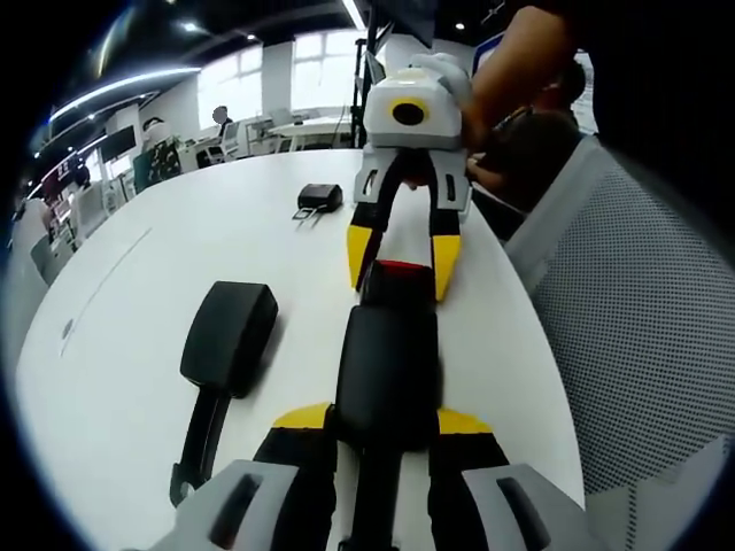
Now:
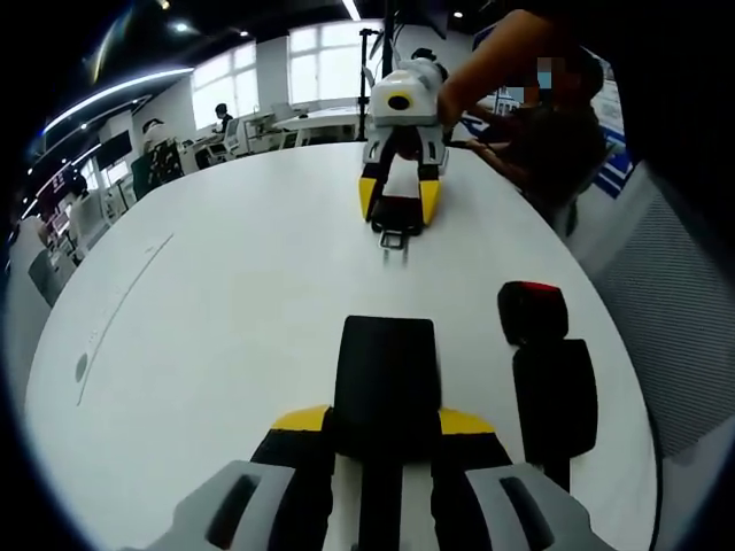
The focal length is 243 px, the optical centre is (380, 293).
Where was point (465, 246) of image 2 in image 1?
hidden
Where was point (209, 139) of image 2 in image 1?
[211, 140]
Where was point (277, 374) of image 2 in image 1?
[181, 321]
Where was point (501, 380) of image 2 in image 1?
hidden
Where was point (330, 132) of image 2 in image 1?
[325, 139]
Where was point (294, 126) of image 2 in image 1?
[290, 133]
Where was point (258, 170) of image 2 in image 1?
[234, 172]
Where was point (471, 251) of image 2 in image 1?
hidden
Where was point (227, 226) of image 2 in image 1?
[191, 218]
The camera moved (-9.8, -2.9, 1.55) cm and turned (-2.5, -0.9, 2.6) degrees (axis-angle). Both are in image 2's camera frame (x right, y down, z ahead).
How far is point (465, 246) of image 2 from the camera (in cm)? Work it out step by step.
Same point in image 1: hidden, so can't triangulate
Depth ≈ 23.9 cm
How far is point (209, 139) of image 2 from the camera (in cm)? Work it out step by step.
Same point in image 1: (211, 140)
Lens distortion: too large to triangulate
Depth ≈ 236.0 cm
